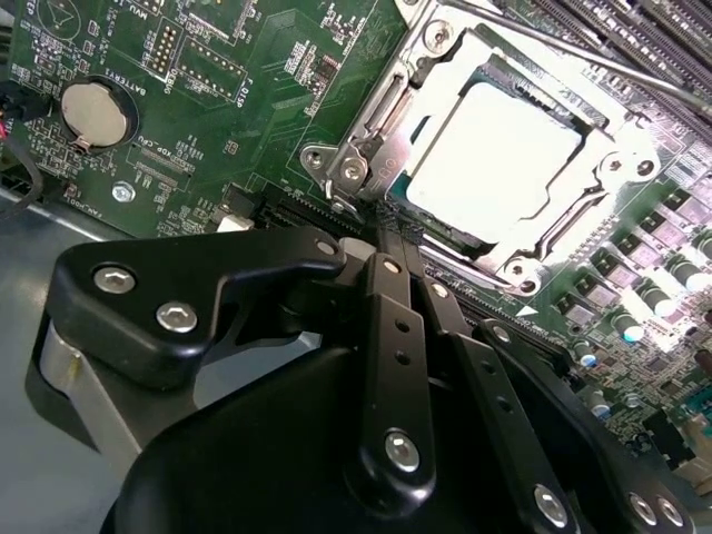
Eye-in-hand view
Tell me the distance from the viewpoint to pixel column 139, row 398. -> The camera is 6.7 centimeters from pixel column 139, row 398.
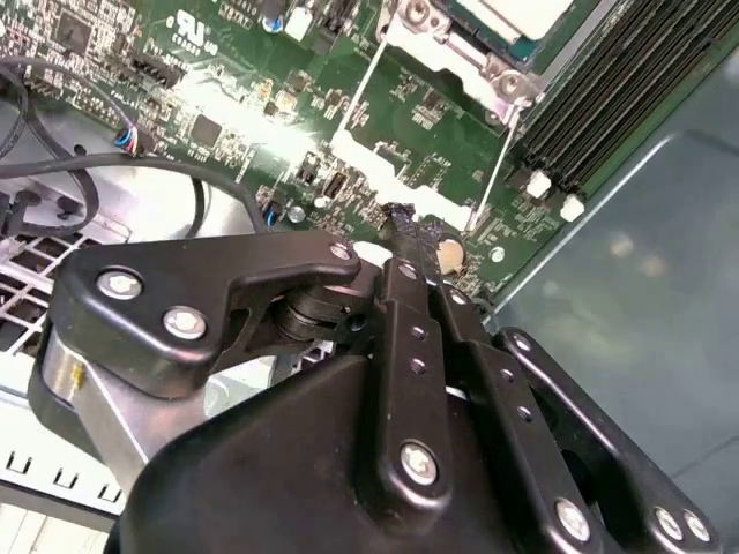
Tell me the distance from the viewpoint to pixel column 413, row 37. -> The camera is 17.5 centimeters from pixel column 413, row 37.
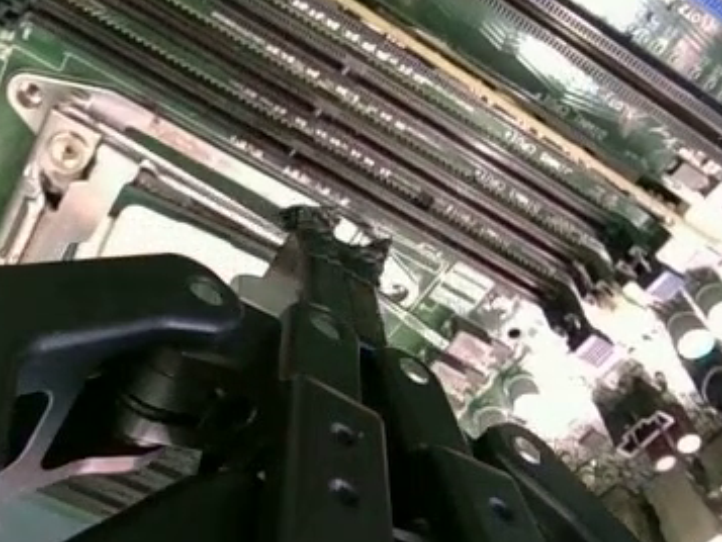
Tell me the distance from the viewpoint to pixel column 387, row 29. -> The camera is 15.9 centimeters from pixel column 387, row 29.
